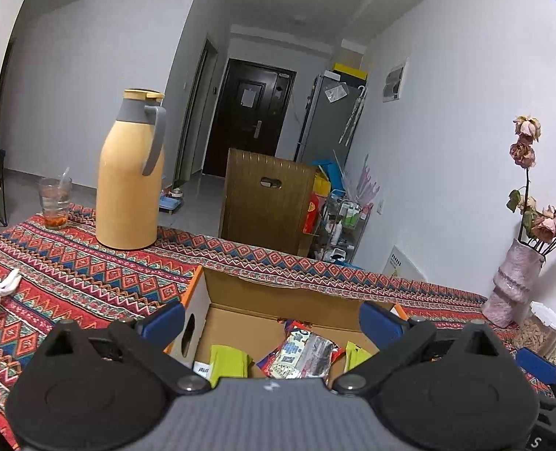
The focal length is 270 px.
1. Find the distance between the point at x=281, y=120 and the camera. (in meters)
4.532 m.
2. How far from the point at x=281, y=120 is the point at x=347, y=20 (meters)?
That's roughly 2.170 m.
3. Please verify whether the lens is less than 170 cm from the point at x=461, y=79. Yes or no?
Yes.
